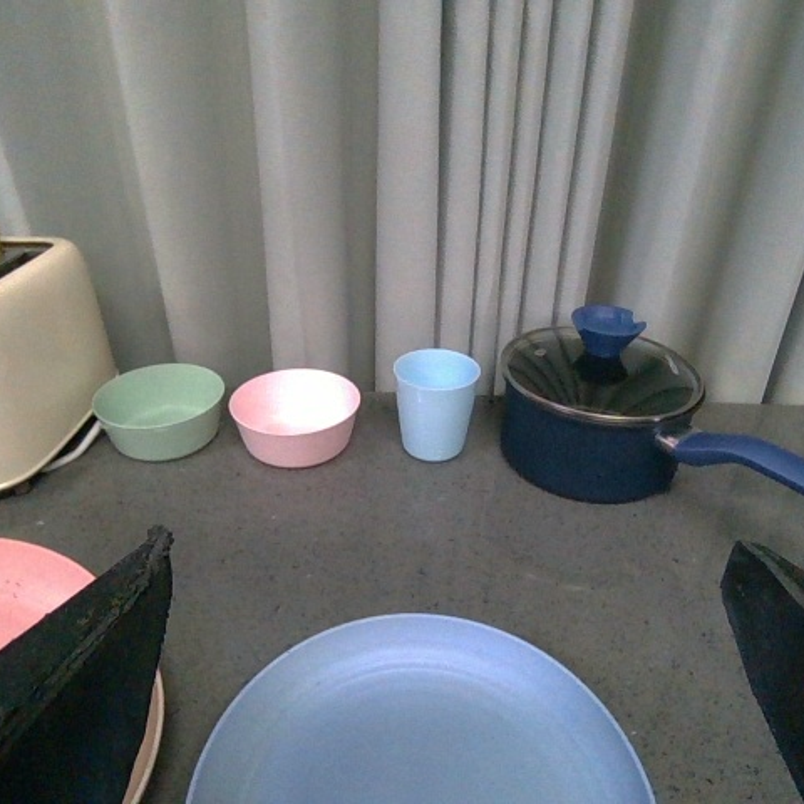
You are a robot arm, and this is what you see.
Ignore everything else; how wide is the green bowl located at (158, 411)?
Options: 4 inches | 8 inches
4 inches
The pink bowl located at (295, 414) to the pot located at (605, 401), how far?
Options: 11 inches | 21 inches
11 inches
